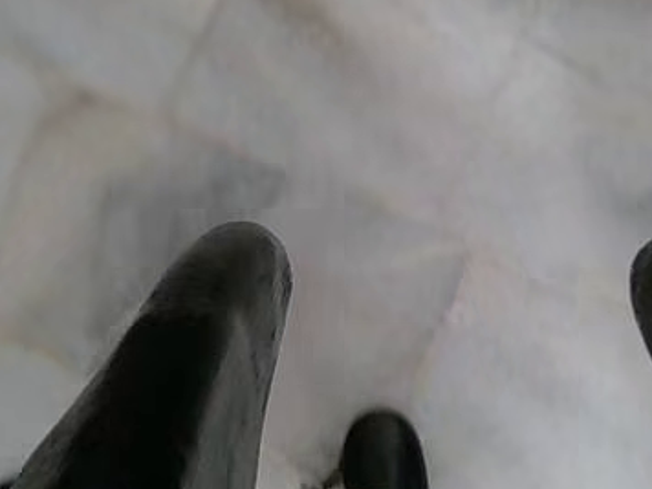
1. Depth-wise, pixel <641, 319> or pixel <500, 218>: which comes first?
pixel <641, 319>
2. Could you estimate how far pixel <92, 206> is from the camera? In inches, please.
27.3 in
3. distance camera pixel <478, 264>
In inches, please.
24.9 in
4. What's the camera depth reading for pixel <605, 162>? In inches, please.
24.5 in
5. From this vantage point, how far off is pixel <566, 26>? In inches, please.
25.0 in
